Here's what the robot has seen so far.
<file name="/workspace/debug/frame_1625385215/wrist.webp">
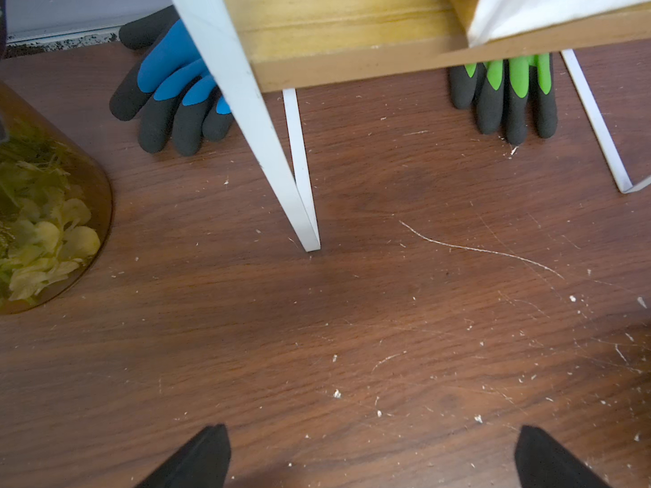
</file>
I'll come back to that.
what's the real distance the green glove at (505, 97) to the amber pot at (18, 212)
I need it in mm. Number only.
373
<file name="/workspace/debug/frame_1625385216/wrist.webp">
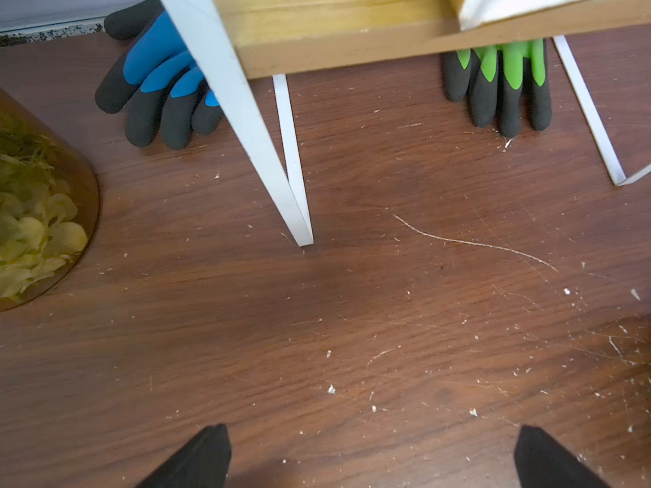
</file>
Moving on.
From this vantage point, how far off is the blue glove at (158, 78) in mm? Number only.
276
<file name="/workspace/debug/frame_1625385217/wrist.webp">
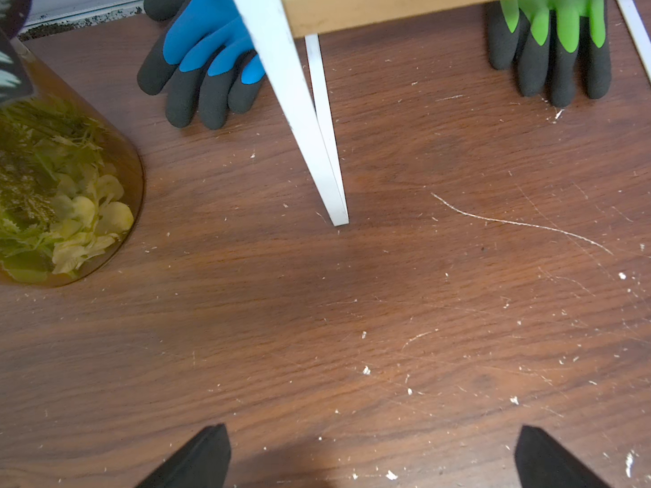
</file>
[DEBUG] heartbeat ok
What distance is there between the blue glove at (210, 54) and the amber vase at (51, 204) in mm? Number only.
156
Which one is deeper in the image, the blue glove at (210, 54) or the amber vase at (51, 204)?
blue glove
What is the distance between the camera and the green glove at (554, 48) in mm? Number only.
234
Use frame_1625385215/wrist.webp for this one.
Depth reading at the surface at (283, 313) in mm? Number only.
238
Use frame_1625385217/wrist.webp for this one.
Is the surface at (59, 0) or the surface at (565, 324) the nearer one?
surface at (565, 324)
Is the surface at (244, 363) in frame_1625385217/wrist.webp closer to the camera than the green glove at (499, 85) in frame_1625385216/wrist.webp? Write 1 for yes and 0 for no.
1
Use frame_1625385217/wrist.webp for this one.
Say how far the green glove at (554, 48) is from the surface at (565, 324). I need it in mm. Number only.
209
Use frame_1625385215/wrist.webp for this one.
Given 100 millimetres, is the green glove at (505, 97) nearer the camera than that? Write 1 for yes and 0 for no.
0
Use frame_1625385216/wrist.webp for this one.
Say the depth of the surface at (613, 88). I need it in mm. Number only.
272
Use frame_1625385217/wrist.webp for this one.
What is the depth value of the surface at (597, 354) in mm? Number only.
188
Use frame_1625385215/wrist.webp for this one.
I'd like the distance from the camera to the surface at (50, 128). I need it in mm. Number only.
250
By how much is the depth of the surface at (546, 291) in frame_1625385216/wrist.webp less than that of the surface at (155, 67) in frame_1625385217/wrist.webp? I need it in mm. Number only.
54
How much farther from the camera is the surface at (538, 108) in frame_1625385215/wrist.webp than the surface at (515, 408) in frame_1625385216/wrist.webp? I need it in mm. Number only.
61
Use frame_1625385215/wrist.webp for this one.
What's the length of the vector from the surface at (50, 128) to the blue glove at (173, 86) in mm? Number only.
88
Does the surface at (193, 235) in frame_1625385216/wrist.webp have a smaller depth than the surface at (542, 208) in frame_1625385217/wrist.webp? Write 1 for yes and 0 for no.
0
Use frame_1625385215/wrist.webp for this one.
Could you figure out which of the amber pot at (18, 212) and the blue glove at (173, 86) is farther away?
blue glove
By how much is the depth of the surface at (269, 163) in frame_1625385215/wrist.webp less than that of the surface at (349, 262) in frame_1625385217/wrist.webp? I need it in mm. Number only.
92
